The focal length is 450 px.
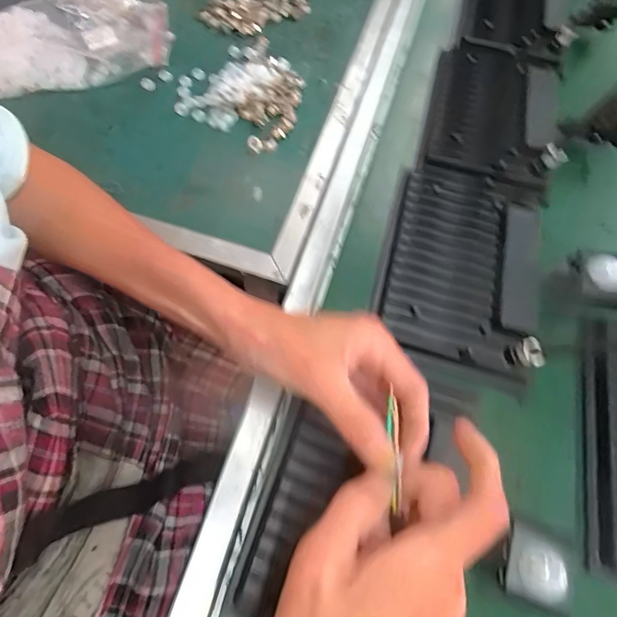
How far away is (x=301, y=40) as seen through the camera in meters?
0.475

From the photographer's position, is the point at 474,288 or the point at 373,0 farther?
the point at 373,0

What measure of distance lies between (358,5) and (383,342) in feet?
1.510

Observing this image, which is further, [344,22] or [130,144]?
[344,22]

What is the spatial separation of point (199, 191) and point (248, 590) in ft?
0.963

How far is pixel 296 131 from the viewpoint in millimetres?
424

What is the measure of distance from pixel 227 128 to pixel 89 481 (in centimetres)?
32.2

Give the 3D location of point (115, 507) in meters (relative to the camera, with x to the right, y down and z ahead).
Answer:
(-0.145, 0.144, 0.363)

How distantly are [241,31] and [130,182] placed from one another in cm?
23.3

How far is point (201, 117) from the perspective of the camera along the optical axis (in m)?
0.426

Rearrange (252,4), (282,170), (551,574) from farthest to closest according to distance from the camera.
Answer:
(252,4), (282,170), (551,574)

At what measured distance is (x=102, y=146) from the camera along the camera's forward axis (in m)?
0.408

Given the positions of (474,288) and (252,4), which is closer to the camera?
(474,288)

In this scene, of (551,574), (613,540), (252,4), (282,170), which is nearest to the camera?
(551,574)

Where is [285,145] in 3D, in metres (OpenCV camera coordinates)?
(-0.022, -0.161, 0.418)

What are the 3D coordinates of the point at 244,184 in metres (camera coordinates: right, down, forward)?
(-0.058, -0.116, 0.398)

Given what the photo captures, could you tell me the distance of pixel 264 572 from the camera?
0.299m

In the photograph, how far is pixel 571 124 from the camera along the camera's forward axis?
0.432 metres

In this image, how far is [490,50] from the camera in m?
0.468

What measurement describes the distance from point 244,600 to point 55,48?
507 mm

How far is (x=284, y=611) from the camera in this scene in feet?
0.692

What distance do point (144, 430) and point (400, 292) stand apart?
250 millimetres

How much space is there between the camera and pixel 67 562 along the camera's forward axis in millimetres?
353
